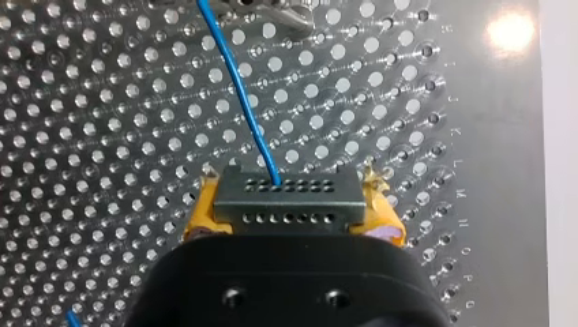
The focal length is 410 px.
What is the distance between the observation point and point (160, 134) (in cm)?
28.7

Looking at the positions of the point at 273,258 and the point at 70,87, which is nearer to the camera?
the point at 273,258

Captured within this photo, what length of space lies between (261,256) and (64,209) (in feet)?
0.94

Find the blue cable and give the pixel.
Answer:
(237,87)

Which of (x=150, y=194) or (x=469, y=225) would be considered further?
(x=150, y=194)

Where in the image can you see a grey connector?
[286, 207]

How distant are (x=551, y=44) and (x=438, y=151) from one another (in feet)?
0.28

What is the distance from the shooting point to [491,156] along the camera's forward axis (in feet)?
0.83

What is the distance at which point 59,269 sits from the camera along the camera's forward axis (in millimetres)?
331

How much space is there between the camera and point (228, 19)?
257mm

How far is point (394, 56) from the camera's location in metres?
0.25

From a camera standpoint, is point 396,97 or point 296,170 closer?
point 396,97

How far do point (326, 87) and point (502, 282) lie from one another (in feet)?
0.57

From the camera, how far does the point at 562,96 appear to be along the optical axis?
0.24 meters

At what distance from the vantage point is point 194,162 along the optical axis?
0.29 meters

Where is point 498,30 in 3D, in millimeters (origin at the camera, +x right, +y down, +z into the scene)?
(120, -79, 234)

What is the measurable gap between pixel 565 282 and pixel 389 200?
0.13m

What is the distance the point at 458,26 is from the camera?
0.24 meters

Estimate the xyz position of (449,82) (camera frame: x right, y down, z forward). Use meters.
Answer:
(0.097, -0.052, 0.246)
